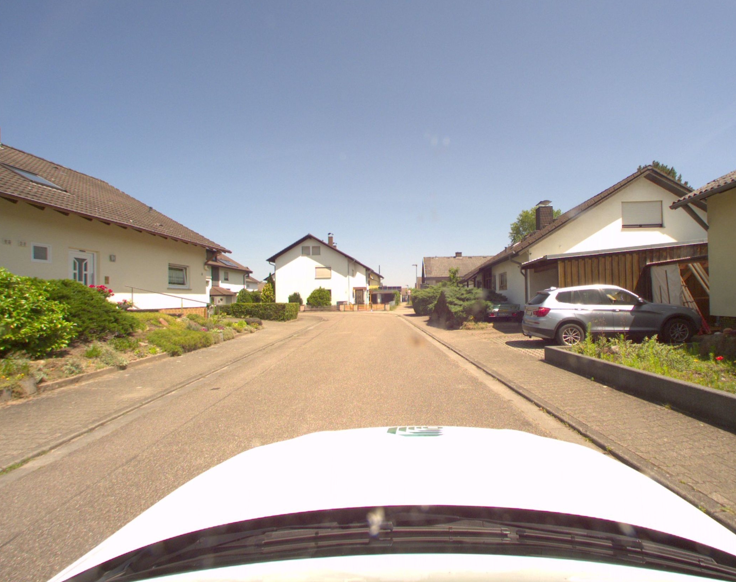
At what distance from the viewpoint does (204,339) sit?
469 inches

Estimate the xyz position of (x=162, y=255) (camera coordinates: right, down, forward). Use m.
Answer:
(-8.79, -1.51, 16.32)

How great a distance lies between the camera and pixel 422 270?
53020 millimetres

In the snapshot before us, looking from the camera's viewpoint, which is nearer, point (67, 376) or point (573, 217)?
point (67, 376)

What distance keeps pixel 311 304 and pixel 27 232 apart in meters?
30.5

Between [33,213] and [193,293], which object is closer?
[33,213]

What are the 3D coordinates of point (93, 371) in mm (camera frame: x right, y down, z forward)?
(-5473, 1618, 7699)

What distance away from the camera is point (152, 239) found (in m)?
15.8

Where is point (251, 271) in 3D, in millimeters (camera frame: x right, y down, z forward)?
(-19164, -3121, 61396)

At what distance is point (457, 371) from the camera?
699cm

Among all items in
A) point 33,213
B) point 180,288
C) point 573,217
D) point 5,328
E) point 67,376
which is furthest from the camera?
point 180,288

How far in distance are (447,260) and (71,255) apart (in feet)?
134

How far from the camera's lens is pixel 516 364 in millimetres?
7268

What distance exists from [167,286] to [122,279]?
7.65 feet

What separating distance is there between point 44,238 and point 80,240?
3.81 feet

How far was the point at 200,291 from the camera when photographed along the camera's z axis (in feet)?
61.5

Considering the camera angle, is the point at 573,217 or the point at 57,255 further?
the point at 573,217

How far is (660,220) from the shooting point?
14.2 metres

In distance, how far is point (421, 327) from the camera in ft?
57.9

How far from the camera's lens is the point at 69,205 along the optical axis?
12.0 meters

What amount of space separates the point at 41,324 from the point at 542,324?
11.1 metres

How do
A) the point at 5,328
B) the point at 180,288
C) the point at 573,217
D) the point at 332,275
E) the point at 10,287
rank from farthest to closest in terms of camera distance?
the point at 332,275
the point at 180,288
the point at 573,217
the point at 10,287
the point at 5,328

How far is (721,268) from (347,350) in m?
10.4
